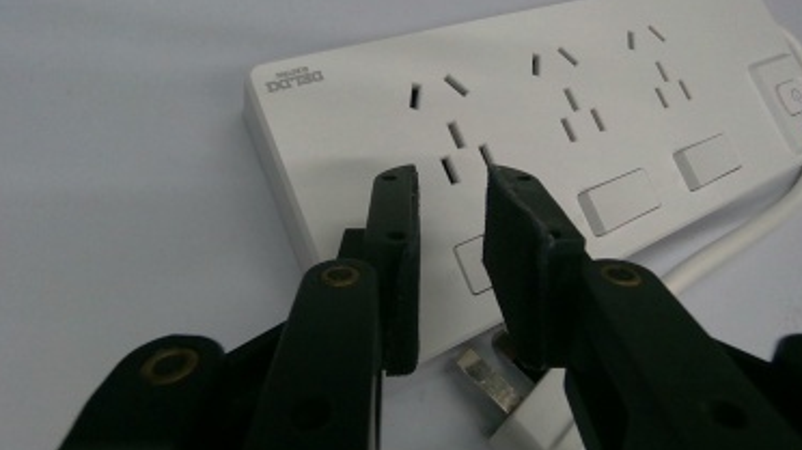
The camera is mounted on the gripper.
Could you work out the distance between the white power strip @ (634,93) and the switch @ (621,199)? Roughly is fine. -> Around 0.04 meters
Can you tell whether the switch @ (621,199) is broader than 0.03 meters? -> No
I'd like the distance from the camera to the white power strip @ (634,93). Roughly is fine. -> Around 0.16 meters
